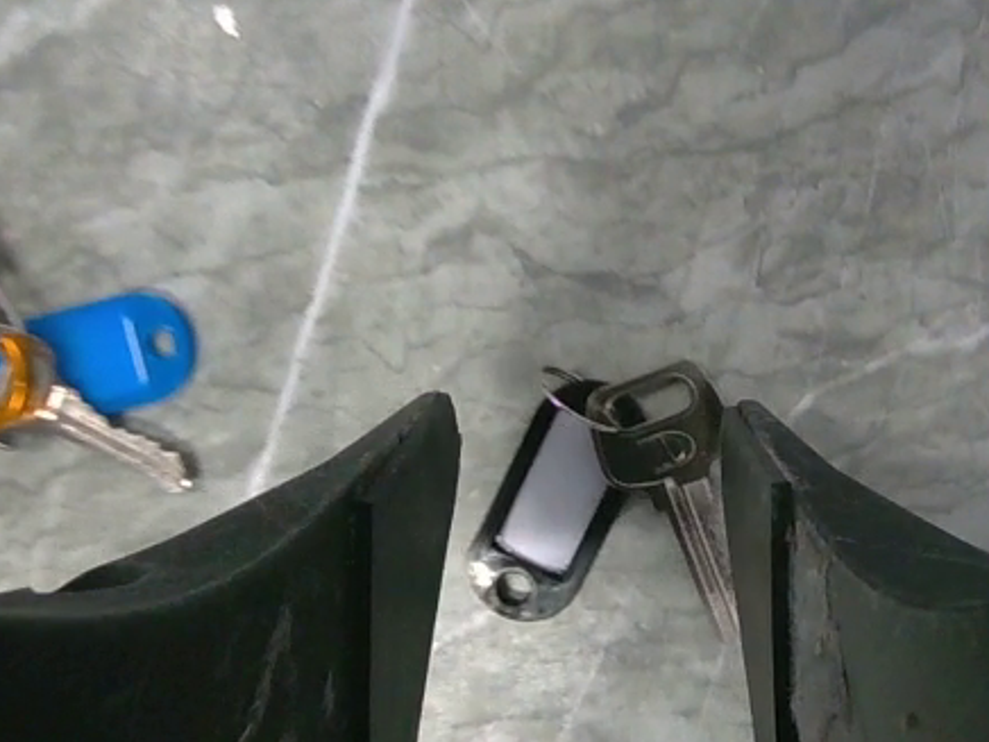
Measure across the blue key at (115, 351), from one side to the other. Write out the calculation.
Real size ≈ 2.2 cm
Edge pixels: (102, 301), (130, 409)
Size in pixels = √((130 - 102)² + (409 - 301)²) = 112 px
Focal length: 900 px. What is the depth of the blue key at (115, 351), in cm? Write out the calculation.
Depth = focal length · real size / size in pixels = 900 · 2.2 / 112 = 17.7 cm
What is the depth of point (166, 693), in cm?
5.7
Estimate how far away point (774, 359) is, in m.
0.161
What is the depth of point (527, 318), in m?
0.166
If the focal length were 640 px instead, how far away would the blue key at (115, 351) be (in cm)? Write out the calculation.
Depth = focal length · real size / size in pixels = 640 · 2.2 / 112 = 12.6 cm
